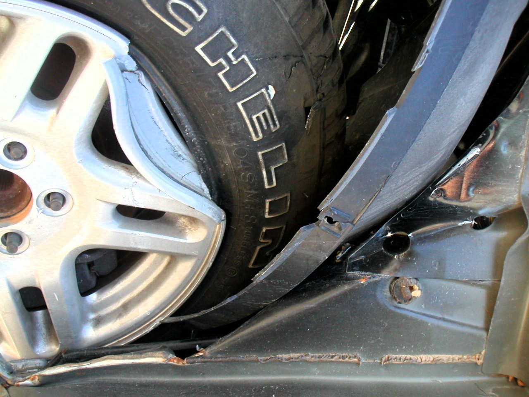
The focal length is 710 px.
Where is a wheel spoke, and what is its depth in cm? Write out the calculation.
Location: (130, 188)
Opposite edges: (82, 164), (202, 217)
Span in pixels = sqrt((202 - 82)^2 + (217 - 164)^2) = 131 px
Physical span ≈ 14.3 cm
Depth = focal length * physical span / span in pixels = 710 * 14.3 / 131 = 77.5 cm
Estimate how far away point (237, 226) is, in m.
0.84
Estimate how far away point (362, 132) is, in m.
0.85
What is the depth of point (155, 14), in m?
0.69
